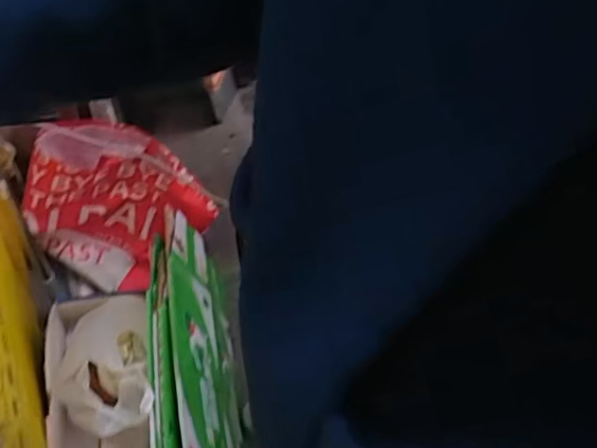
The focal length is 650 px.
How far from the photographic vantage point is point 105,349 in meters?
1.004

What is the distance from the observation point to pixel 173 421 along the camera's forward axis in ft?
2.943

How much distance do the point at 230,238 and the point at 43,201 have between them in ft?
1.331

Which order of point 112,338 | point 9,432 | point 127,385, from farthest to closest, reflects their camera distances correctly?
point 112,338
point 127,385
point 9,432

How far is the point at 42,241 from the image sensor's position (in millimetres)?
1204

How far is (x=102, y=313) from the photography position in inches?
40.66

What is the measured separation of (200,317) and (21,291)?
1.044ft

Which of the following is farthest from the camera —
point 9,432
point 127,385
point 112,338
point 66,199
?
point 66,199

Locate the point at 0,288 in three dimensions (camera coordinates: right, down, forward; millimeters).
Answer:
(-502, 111, 1034)

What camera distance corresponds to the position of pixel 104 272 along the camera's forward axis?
1.251m

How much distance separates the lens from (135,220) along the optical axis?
1230 millimetres

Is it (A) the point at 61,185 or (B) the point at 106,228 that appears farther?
(B) the point at 106,228

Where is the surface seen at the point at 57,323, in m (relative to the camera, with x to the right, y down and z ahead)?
(-0.392, 0.163, 1.013)

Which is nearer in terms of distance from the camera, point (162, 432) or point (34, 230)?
point (162, 432)

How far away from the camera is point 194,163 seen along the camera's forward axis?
1.479 meters

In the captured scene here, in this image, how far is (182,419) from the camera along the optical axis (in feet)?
2.993

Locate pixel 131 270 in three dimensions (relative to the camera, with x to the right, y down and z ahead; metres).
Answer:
(-0.336, 0.093, 1.263)

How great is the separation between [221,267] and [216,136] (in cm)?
34.5

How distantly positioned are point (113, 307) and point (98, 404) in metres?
0.162

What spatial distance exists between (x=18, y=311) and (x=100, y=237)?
23.4 cm

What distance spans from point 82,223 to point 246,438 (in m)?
0.514

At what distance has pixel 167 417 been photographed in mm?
892
